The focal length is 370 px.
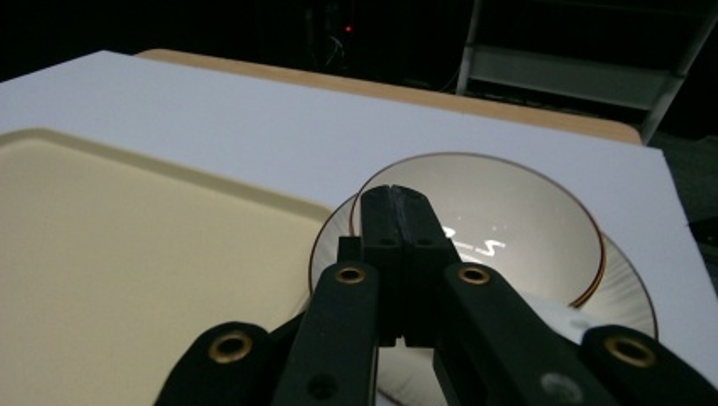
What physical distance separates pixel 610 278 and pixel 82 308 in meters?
0.311

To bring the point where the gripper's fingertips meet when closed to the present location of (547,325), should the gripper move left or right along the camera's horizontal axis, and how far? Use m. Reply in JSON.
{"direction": "right", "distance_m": 0.021}

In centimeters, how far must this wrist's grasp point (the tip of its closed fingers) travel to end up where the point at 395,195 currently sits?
1.0

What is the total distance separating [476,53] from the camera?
5.134 feet

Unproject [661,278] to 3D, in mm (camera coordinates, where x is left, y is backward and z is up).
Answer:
(-201, -242, -50)

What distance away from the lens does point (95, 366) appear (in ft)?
0.630

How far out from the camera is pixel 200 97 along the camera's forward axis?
1.504ft

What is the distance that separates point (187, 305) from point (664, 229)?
0.343 m

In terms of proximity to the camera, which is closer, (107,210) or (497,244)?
(497,244)

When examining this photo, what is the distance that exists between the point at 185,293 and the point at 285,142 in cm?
19.0

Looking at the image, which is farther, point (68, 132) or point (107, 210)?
point (68, 132)

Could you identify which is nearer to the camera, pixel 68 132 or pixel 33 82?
pixel 68 132

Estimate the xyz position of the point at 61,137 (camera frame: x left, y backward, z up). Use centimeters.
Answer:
(29.5, -36.3, 6.5)

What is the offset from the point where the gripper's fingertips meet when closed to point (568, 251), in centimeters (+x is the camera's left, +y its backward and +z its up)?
(-9.4, -6.7, -1.7)

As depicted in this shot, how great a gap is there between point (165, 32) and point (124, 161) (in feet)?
3.892

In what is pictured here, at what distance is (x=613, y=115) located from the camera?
1.516 meters

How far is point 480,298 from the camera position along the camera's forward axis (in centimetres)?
6.5

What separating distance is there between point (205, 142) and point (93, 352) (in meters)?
0.225

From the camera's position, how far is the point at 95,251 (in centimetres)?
25.5

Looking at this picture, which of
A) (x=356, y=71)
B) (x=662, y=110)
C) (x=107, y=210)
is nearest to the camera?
(x=107, y=210)

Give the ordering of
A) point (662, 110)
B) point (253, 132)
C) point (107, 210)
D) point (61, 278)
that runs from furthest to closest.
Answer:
1. point (662, 110)
2. point (253, 132)
3. point (107, 210)
4. point (61, 278)

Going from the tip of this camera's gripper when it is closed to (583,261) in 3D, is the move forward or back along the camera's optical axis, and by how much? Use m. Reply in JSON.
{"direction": "forward", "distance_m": 0.053}

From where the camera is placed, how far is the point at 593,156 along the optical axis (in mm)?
356

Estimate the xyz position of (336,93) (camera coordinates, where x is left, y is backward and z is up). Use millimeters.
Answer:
(28, -466, 138)

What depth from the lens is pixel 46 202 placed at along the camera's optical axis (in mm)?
296

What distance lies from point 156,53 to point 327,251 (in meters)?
0.638

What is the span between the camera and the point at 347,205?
0.245m
